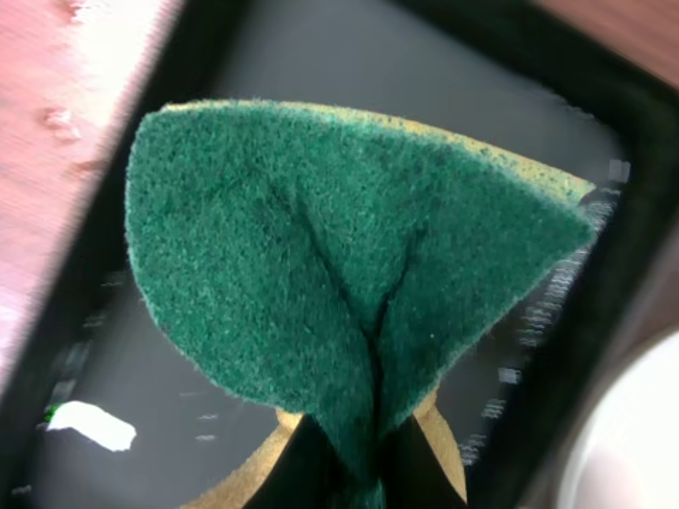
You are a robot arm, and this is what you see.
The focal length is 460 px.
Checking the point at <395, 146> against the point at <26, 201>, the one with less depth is the point at <395, 146>.
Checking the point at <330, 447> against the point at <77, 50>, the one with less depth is the point at <330, 447>.
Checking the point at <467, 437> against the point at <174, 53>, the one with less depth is the point at <174, 53>.
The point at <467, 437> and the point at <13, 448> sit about 18.5 centimetres from each other.
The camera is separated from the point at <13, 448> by 18.2 centimetres.
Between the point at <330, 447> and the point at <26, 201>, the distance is 17.6 centimetres.
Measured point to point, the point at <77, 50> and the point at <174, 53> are 5.7 centimetres apart.
